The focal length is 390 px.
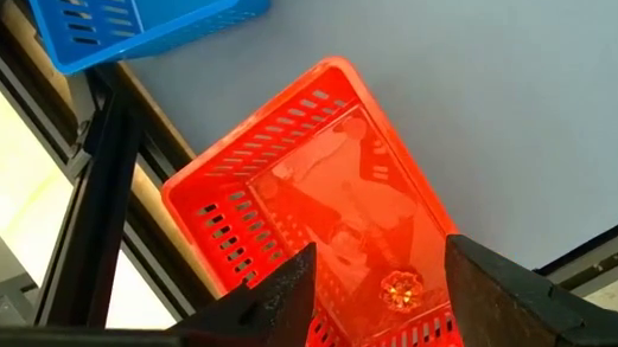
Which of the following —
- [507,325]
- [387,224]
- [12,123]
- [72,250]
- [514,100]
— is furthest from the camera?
[12,123]

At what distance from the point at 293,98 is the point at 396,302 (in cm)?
12.9

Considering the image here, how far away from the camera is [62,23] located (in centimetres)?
21.1

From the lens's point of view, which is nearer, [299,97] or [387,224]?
[299,97]

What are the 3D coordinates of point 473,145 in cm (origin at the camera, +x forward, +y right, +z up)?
(19.5, 8.6, 1.5)

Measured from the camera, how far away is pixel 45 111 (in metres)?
0.278

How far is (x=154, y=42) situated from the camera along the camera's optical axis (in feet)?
0.633

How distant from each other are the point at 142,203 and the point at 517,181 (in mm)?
234

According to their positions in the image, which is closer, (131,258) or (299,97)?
(299,97)

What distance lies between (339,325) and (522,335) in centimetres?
17.7

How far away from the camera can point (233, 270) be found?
0.199m

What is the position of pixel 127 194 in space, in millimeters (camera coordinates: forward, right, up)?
(199, -91, -11)

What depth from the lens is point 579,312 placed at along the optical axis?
59mm

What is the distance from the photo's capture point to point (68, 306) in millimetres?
148

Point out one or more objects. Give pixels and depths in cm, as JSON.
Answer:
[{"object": "red bin", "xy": [307, 193], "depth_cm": 22.4}]

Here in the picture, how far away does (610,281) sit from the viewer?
0.178m

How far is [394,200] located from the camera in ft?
0.679

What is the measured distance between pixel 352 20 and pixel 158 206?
174 millimetres
